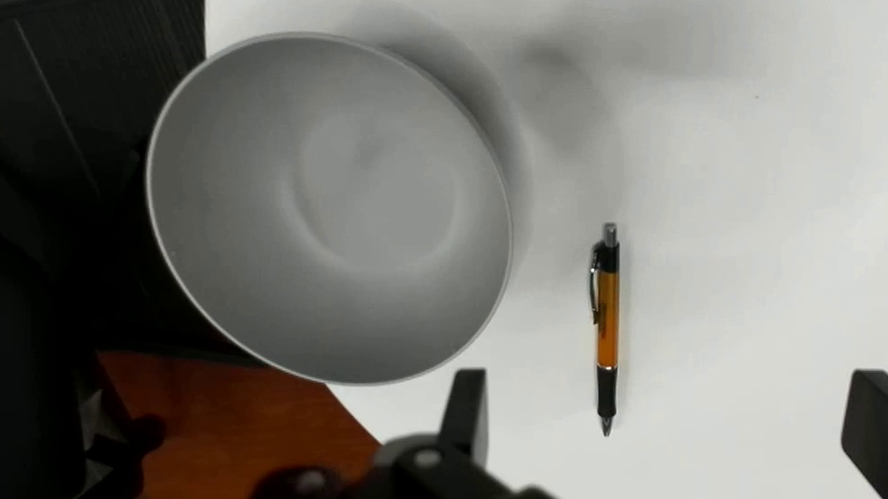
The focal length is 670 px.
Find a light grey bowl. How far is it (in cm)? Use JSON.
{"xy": [343, 209], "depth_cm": 36.4}
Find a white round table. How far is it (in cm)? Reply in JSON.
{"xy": [787, 218], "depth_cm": 35.7}
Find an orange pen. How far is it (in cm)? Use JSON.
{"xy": [607, 322], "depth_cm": 38.4}
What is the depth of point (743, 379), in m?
0.407
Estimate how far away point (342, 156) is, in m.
0.349
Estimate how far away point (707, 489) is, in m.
0.452
